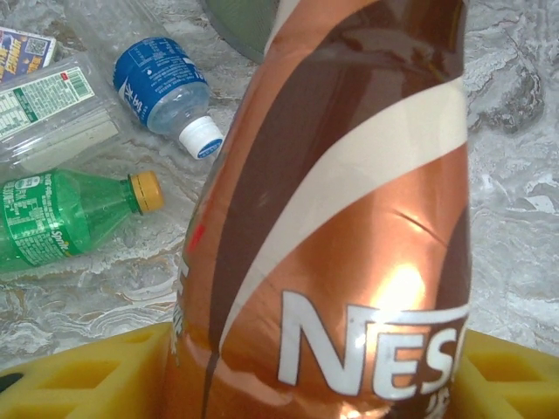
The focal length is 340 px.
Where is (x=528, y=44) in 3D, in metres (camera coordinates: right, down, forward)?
(0.310, -0.210, 0.429)

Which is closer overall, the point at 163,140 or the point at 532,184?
the point at 163,140

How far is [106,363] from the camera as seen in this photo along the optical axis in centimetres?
6.9

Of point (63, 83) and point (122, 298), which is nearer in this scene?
point (63, 83)

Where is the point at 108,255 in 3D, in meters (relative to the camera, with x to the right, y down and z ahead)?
(-0.139, 0.036, 0.271)

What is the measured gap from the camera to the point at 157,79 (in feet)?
0.817

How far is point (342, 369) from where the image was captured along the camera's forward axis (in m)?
0.050

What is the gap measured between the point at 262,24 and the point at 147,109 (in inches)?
5.22

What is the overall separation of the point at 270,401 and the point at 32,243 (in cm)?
22.6

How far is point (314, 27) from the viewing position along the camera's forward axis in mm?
52

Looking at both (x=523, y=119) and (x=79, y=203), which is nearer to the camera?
(x=79, y=203)

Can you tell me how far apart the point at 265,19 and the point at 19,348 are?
1.065 ft

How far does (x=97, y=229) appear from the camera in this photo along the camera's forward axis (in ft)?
0.769

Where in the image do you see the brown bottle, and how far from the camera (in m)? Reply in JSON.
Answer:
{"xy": [349, 218], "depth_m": 0.051}

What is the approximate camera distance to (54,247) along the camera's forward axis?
8.69 inches

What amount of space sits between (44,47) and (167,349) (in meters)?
0.317

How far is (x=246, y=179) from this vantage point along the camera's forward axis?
0.176 ft

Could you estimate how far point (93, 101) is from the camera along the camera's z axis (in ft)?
0.779
